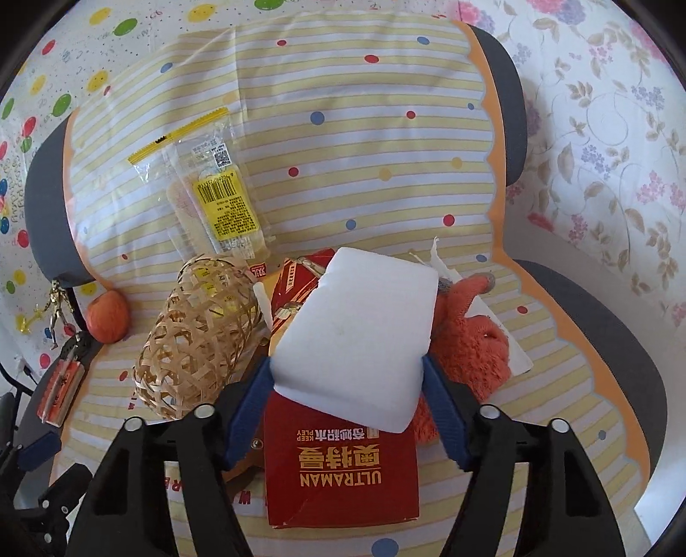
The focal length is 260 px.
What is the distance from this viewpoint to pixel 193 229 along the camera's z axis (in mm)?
234

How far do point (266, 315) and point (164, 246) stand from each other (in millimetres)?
158

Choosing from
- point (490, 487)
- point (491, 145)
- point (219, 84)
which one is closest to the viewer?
point (490, 487)

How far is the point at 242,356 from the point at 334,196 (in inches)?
6.99

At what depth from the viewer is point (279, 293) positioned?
0.19m

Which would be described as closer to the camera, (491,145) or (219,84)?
(219,84)

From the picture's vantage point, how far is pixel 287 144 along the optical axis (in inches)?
8.68

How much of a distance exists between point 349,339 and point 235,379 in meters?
0.11

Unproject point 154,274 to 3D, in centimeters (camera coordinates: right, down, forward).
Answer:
(-23.5, -2.1, 26.2)

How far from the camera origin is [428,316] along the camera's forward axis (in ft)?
0.43

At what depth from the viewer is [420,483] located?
0.409ft

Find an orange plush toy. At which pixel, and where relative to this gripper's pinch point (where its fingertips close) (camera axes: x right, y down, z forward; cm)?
(472,338), offset (7.8, -0.7, 2.1)

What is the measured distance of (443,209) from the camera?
288 millimetres

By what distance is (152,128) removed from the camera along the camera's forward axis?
0.17m

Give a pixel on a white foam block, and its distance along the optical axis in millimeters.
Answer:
(359,333), 125 millimeters

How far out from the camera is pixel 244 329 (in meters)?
0.20

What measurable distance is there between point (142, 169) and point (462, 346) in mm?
313

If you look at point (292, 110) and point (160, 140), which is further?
point (292, 110)

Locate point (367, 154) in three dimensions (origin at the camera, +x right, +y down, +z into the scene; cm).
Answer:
(2.2, -14.1, 24.6)
